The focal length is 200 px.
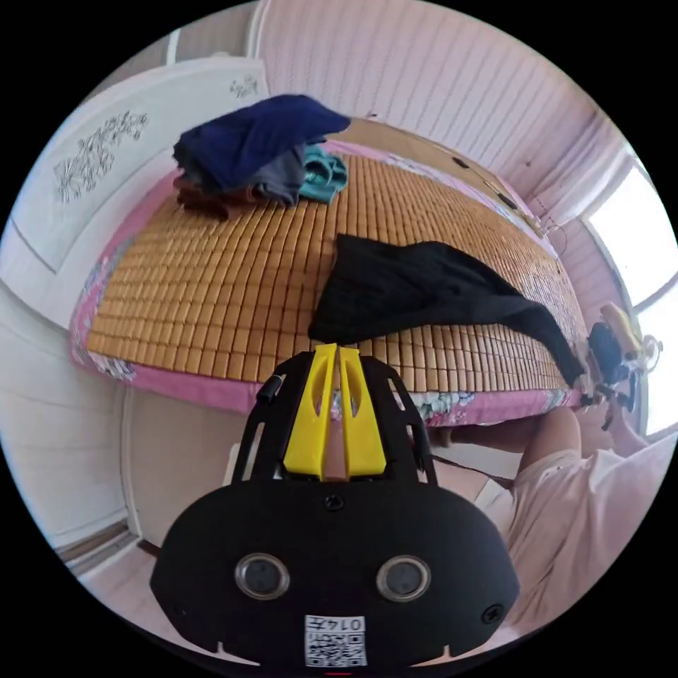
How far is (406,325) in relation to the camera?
0.448m

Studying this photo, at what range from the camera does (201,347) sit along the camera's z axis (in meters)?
0.366

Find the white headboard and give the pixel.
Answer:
[105, 163]

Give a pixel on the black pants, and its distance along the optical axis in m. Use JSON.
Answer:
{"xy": [424, 294], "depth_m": 0.484}

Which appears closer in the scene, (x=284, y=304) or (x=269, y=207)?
(x=284, y=304)

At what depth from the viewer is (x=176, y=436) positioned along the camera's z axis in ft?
2.787

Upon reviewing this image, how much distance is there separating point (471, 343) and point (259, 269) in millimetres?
606

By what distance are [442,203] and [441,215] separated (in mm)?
144

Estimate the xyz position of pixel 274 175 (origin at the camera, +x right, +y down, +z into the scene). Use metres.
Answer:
(-0.188, -0.474, 0.412)

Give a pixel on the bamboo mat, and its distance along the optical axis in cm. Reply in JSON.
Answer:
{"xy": [232, 282], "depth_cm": 42.5}

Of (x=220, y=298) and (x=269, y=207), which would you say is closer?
(x=220, y=298)

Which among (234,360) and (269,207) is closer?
(234,360)

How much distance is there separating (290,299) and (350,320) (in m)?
0.144

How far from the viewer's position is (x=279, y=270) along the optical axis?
0.456 m

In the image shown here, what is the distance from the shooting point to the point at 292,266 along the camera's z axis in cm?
46.5

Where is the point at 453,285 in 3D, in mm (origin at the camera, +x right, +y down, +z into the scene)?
(323, -176, 511)

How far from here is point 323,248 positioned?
0.501 metres

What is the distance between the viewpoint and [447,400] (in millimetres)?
447

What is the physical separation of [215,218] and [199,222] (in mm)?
59

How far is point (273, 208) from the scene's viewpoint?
1.741ft
